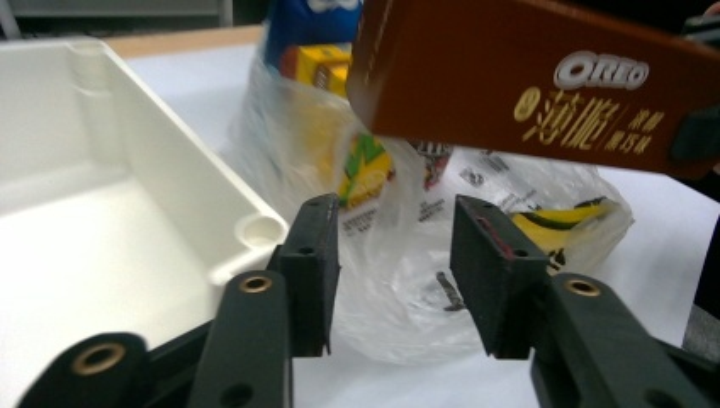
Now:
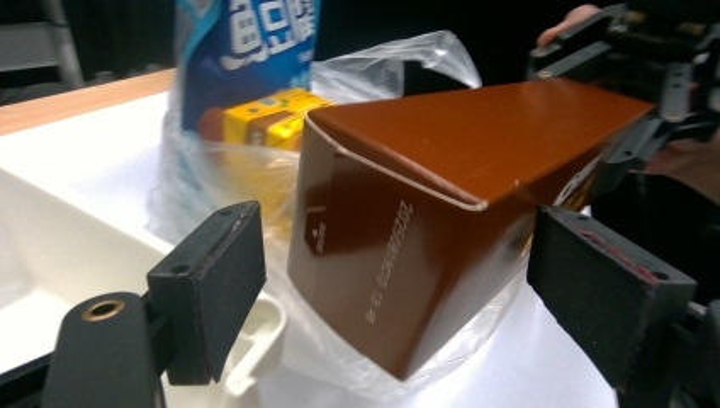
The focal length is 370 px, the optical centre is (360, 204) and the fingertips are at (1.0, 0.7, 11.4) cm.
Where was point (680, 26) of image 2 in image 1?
out of view
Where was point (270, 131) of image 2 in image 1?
[335, 74]
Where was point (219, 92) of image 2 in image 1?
[301, 31]
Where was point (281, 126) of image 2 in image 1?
[345, 72]
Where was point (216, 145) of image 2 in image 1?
[287, 81]
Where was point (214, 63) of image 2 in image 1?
[302, 2]
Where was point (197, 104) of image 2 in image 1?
[281, 40]
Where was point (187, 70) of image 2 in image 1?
[277, 5]
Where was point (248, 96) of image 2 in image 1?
[325, 39]
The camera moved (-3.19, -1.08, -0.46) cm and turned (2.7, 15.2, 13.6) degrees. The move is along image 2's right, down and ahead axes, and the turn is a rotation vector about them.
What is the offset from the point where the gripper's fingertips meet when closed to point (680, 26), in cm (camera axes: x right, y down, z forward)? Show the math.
Match in image 1: out of view, so can't triangulate
Depth ≈ 20.4 cm
Right of the camera ≈ 17.8 cm
Down from the camera ≈ -9.9 cm
From the fingertips = (right, down, depth) - fingertips = (17.8, -9.9, 20.4) - (1.0, 0.7, 11.4) = (16.8, -10.6, 9.0) cm
Would closing now pinch that exact spot? no
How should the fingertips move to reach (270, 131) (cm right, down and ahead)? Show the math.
Match in image 1: (335, 74)
Lens distortion: small
Without the rotation = (335, 74) rotated by (-2.7, -15.2, -13.6) degrees = (204, 107)
Disparity in x = 204 - 270 = -66 px
Pixels from centre = 204 - 360 = -156 px
Depth = (focal length * move right - pixels from centre * move ahead) / disparity = (370 * (-3.19) - (-156) * (-0.46)) / (-66) = (-1180.3 - 71.76) / (-66) = -1252.06 / (-66) = 19.0 cm
Right of the camera = (x - centre x) * depth / focal length = (270 - 360) * 19.0 / 370 = -4.6 cm
Down from the camera = (y - centre y) * depth / focal length = (131 - 204) * 19.0 / 370 = -3.7 cm
From the fingertips = (right, down, depth) - fingertips = (-4.6, -3.7, 19.0) - (1.0, 0.7, 11.4) = (-5.6, -4.4, 7.6) cm
Would closing now pinch that exact spot? no
